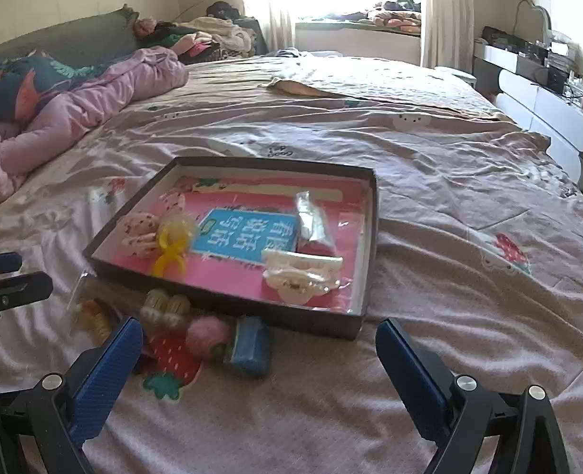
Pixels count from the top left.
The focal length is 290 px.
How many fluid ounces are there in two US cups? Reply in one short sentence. Two US cups hold 16 US fluid ounces.
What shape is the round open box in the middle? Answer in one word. Rectangular
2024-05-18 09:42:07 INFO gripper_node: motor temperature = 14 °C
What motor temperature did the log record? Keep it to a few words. 14 °C
Which of the two, the point seen at (205, 332) or the pink quilt seen at (72, 128), is further from the camera? I'd go with the pink quilt.
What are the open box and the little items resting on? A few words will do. A bed with a patterned sheet
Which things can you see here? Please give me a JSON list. ["open box", "small hair accessories", "patterned bed sheet", "pink bedding", "black gripper fingers"]
